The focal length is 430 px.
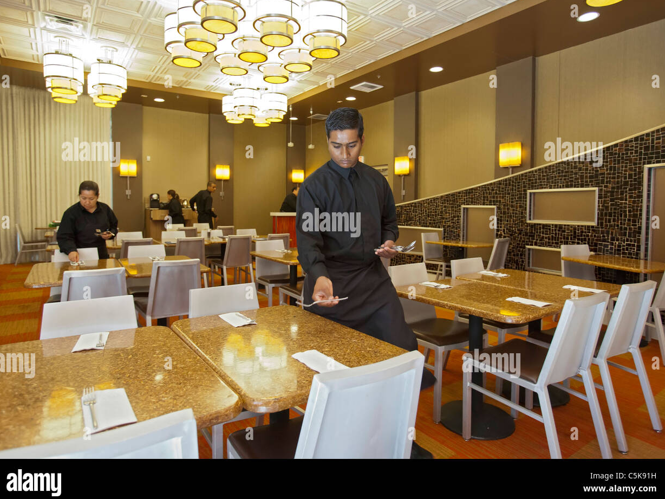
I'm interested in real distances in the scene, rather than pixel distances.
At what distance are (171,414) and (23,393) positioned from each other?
2.36 feet

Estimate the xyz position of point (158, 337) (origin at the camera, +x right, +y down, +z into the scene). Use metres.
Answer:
(-0.71, 0.36, 1.77)

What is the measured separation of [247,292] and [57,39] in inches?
274

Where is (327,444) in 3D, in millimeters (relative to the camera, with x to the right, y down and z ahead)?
(-13, 465, 1038)

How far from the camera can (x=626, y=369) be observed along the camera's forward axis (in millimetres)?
2556

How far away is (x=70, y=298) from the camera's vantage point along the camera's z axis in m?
2.95

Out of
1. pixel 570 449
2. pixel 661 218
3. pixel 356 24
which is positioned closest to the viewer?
pixel 570 449

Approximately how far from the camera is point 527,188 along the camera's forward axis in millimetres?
5864

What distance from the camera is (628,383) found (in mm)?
3318

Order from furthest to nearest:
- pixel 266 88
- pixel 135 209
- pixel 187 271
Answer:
pixel 135 209
pixel 266 88
pixel 187 271

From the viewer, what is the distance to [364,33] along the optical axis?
6530 millimetres

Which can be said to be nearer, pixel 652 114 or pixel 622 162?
pixel 622 162

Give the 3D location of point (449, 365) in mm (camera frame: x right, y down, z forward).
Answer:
(995, 993, 3699)

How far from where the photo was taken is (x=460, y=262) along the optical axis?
11.6 feet

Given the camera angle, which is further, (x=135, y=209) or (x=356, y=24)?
(x=135, y=209)

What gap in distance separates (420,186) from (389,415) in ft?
27.8

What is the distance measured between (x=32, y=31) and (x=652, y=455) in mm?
8833

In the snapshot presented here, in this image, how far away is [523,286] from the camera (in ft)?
9.52

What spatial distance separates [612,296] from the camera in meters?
3.38

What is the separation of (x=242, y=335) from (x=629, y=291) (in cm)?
198

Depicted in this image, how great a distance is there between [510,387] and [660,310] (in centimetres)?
238

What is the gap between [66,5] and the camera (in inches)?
225

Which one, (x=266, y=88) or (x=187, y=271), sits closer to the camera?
(x=187, y=271)
